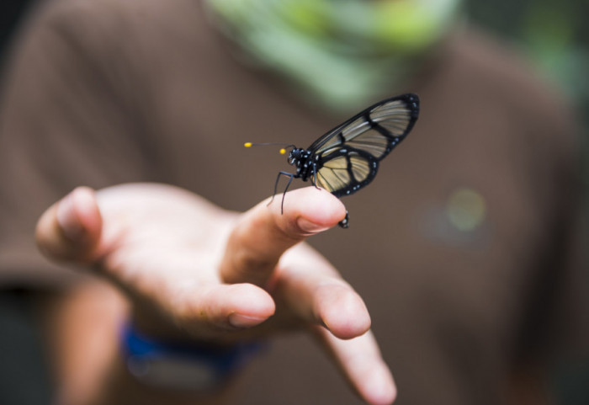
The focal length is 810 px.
Question: Between the blue wristband and the spot at (384, 122), which is nearer the lens?
Answer: spot at (384, 122)

Question: What depth would a depth sensor at the camera report for the spot at (146, 332) in cm? Leave out the unit.
Answer: 39.3

Question: does the spot at (2, 297) exceed 110 centimetres in distance from the camera
Answer yes or no.
Answer: No

Question: Estimate how far from the lens the spot at (110, 301) is. [cm] Leave out the unit.
Answer: 51.6

